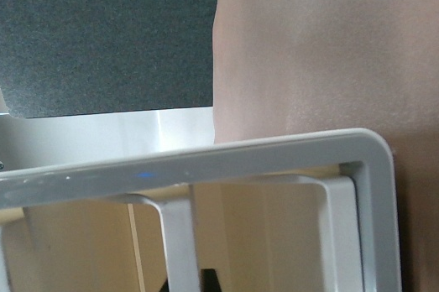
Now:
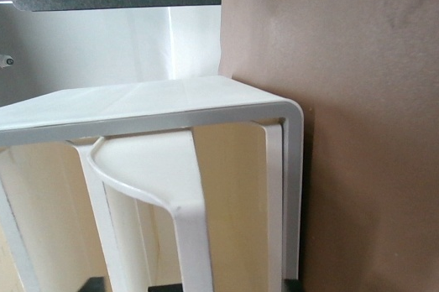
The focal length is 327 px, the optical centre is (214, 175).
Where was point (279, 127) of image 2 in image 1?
[348, 182]
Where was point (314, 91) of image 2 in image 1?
[402, 117]
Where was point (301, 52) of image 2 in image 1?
[359, 68]
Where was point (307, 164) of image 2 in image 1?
[400, 249]
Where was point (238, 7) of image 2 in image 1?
[235, 72]
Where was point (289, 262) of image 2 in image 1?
out of view
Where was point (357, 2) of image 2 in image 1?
out of view
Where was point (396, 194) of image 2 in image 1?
out of view
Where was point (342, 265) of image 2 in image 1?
out of view
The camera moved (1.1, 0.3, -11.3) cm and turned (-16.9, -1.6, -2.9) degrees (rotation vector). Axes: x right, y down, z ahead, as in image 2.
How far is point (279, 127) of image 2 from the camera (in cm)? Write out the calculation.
Match in image 1: (348, 182)
Lens distortion: small
Corrected for the turn = (348, 182) rotated by (16.9, 1.6, 2.9) degrees = (366, 90)
Disparity in x = 366 - 279 = 87 px
Pixels from centre = 366 - 214 = 152 px
Depth = (focal length × move right - pixels from centre × move ahead) / disparity = (327 × 1.1 - 152 × (-11.3)) / 87 = (359.7 - (-1717.6)) / 87 = 2077.3 / 87 = 23.9 cm
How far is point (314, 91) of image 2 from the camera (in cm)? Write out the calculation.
Match in image 1: (402, 117)
Lens distortion: small
Corrected for the turn = (402, 117) rotated by (16.9, 1.6, 2.9) degrees = (440, 18)
Disparity in x = 440 - 314 = 126 px
Pixels from centre = 440 - 214 = 226 px
Depth = (focal length × move right - pixels from centre × move ahead) / disparity = (327 × 1.1 - 226 × (-11.3)) / 126 = (359.7 - (-2553.8)) / 126 = 2913.5 / 126 = 23.1 cm
